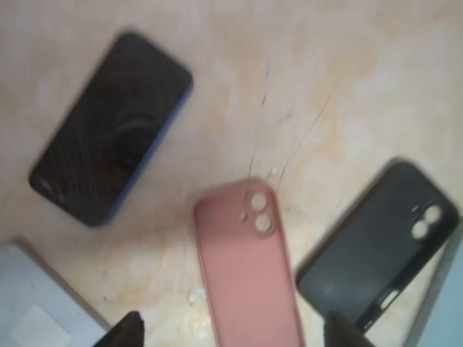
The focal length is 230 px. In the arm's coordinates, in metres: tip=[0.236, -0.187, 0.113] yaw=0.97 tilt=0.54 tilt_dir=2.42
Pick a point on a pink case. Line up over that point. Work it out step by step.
Pink case: pixel (247, 276)
Where the gripper would land: (222, 269)
Offset right in the picture ≈ 0.022 m
Offset up in the picture ≈ -0.006 m
Picture right, in the arm's axes = (cos(yaw), sin(yaw)) = (cos(0.97), sin(0.97)) = (0.565, 0.825)
Picture up, in the arm's axes = (-sin(yaw), cos(yaw)) = (-0.825, 0.565)
Move = offset right × picture right + offset up × picture up = 0.022 × (0.565, 0.825) + (-0.006) × (-0.825, 0.565) = (0.017, 0.015) m
Target = tip + move = (0.236, -0.187) + (0.017, 0.015) = (0.253, -0.172) m
Distance to move = √(0.017² + 0.015²) = 0.023 m
Lined up before the move (within 0.02 m)? 0.023 ≥ 0.02, so no
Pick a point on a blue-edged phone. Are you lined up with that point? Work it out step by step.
Blue-edged phone: pixel (109, 132)
Where the gripper would land: (222, 269)
Offset right in the picture ≈ -0.092 m
Offset up in the picture ≈ 0.108 m
Picture right, in the arm's axes = (cos(yaw), sin(yaw)) = (cos(0.97), sin(0.97)) = (0.565, 0.825)
Picture up, in the arm's axes = (-sin(yaw), cos(yaw)) = (-0.825, 0.565)
Move = offset right × picture right + offset up × picture up = -0.092 × (0.565, 0.825) + 0.108 × (-0.825, 0.565) = (-0.141, -0.015) m
Target = tip + move = (0.236, -0.187) + (-0.141, -0.015) = (0.095, -0.202) m
Distance to move = √((-0.141)² + (-0.015)²) = 0.142 m
Lined up (within 0.02 m)? 0.142 ≥ 0.02, so no
